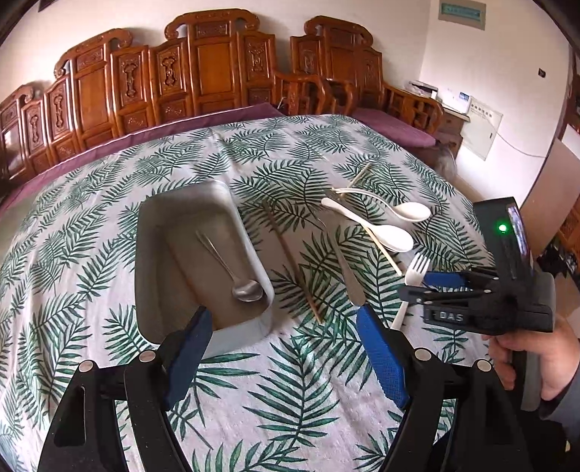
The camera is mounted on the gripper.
Where along the depth axis is the carved chairs located at (209, 68), counting from the camera, in centimeters? Format: JSON Answer: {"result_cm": 96.7}
Where along the depth axis is the tray located at (148, 255), counting from the camera, in centimeters? Format: JSON Answer: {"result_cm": 24.0}
Where along the depth axis is the spot at pixel (184, 409), counting from the camera, in centimeters? Format: JSON Answer: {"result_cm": 14.9}
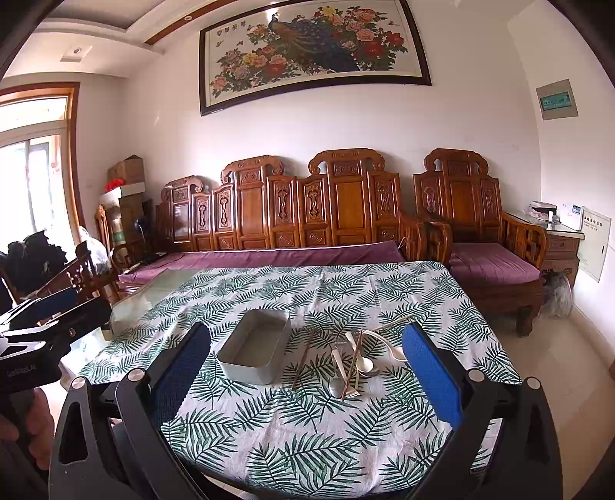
Where along the depth axis is the fern-print tablecloth located at (307, 423), counting from the camera, in centimeters? Format: JSON Answer: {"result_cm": 33.7}
Where along the depth axis is the spot at pixel (345, 393), counting from the camera, in centimeters? Format: JSON Answer: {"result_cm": 38.3}
Where along the depth axis is the rounded rectangular metal tin located at (255, 352), counting from the camera, in centimeters? Format: JSON Answer: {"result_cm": 52.9}
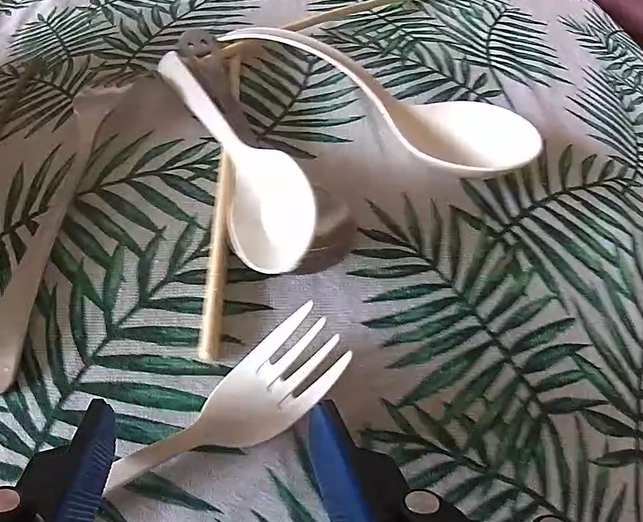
Where along the depth axis is the spot at pixel (129, 396), counting from the camera, in centimeters? Format: JSON Answer: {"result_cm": 12.7}
Where along the depth axis is the fork located at (259, 392), counting from the camera, in centimeters? Format: JSON Answer: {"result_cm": 12.5}
Where along the depth axis is the spot at pixel (524, 359), counting from the camera, in centimeters? Format: JSON Answer: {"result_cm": 14.5}
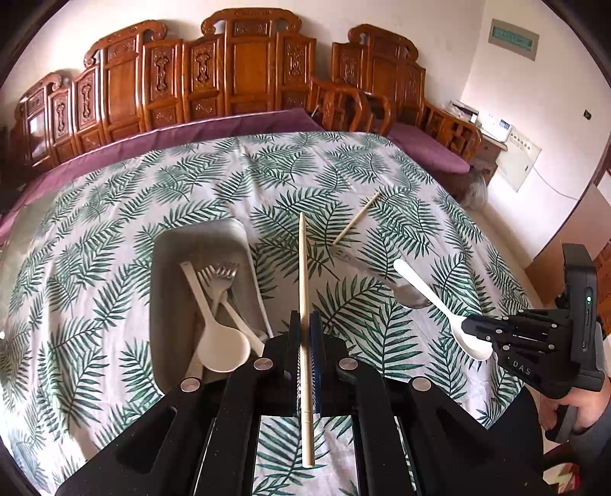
Where along the depth axis is the grey tray located at (164, 275), counting from the camera, in centimeters? Format: JSON Answer: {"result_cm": 26.5}
Where along the depth axis is the palm-print tablecloth located at (115, 214), counting from the camera, in centimeters? Format: JSON Answer: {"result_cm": 34.8}
Where along the depth axis is the spot at pixel (473, 323), counting from the camera, in centimeters? Format: JSON Answer: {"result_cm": 19.6}
